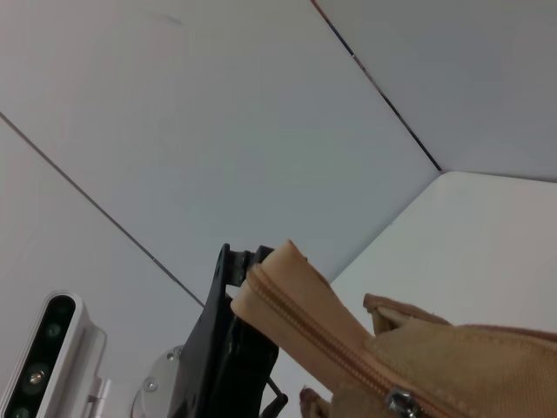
Question: distance camera the point at (149, 251)
Roughly is fine. Don't use digits.
Answer: Twenty-eight inches.

Question: For this image, determine the depth of the point at (97, 176). Roughly is fine. Don't use digits.
Answer: Twenty-seven inches.

Question: What's the camera depth reading for the point at (338, 58)? Roughly is fine. Don't use digits.
Answer: Twenty-nine inches.

Question: what is distance of the point at (60, 174) to the camera
Roughly is fine. Don't use digits.
Answer: Twenty-six inches.

Question: What distance separates the point at (295, 27) from the camera? Roughly is fine. Don't use digits.
Answer: Twenty-eight inches.

Question: Measure the point at (149, 251) to the point at (309, 131), straight line. Roughly is fine. Don't use digits.
Answer: Eleven inches.

Question: What is the true 3D distance from the point at (338, 58) to the point at (243, 171)? Roughly is fine. Don't use digits.
Answer: Eight inches.

Question: what's the real distance the point at (295, 27) to the point at (60, 174)
Roughly is fine. Don't use digits.
Answer: Fourteen inches.

